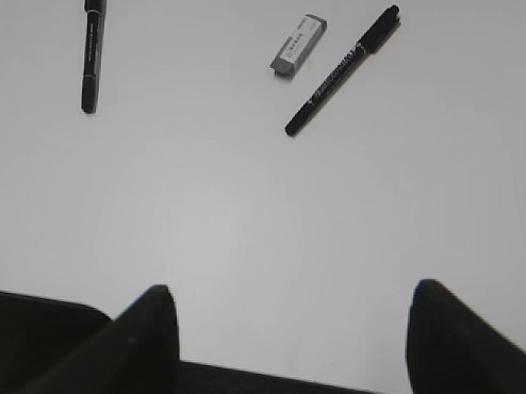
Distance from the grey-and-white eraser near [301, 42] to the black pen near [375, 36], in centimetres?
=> About 5.5 centimetres apart.
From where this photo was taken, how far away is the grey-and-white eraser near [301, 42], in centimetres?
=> Around 39.3 centimetres.
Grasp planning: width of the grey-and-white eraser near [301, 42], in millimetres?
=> I'd estimate 19 millimetres.
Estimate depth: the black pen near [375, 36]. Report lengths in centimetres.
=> Somewhere near 39.5 centimetres.
